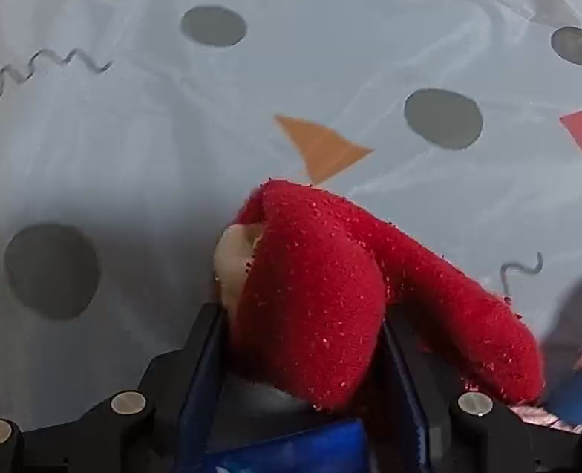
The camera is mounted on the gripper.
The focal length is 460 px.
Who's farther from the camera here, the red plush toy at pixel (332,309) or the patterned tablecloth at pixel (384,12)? It would be the patterned tablecloth.
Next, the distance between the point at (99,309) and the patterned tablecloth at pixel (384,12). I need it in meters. Approximately 0.169 m.
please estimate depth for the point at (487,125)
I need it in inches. 6.5 in, roughly.
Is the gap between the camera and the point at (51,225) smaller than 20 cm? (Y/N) Y
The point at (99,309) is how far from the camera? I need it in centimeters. I'd estimate 12.3 cm.
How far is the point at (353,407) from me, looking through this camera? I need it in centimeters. The camera is 10.0 cm from the point at (353,407).
